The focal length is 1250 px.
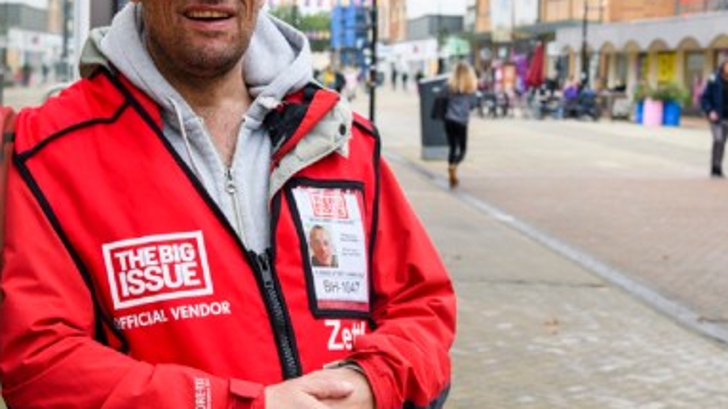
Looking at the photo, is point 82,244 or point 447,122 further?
point 447,122

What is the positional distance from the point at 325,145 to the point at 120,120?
0.35 m

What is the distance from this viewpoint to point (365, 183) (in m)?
2.21

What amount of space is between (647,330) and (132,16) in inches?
255

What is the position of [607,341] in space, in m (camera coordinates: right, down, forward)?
(1.52, 0.85, 7.77)

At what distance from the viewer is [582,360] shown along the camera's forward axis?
7.24 meters

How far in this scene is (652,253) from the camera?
11.5m

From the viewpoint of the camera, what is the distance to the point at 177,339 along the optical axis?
1942 mm

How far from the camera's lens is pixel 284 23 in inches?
95.2

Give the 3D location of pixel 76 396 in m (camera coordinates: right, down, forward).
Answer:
(-0.42, 0.28, 1.83)

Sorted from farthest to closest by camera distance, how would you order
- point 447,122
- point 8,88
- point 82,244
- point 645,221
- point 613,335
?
point 447,122 > point 645,221 > point 613,335 > point 8,88 > point 82,244

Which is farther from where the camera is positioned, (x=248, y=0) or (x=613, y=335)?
(x=613, y=335)

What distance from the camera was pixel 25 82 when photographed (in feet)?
12.6

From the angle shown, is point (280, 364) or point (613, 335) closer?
point (280, 364)

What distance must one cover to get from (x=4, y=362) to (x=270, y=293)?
420 mm

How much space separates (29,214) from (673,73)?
164 feet

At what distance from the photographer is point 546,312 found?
8.60m

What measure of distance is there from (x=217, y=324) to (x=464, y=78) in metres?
15.5

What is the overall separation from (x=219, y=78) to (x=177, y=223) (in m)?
0.34

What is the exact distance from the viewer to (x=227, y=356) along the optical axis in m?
1.95

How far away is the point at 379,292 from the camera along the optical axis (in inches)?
85.8

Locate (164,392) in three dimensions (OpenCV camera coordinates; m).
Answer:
(-0.29, 0.27, 1.82)

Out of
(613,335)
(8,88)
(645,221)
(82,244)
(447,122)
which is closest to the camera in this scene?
(82,244)
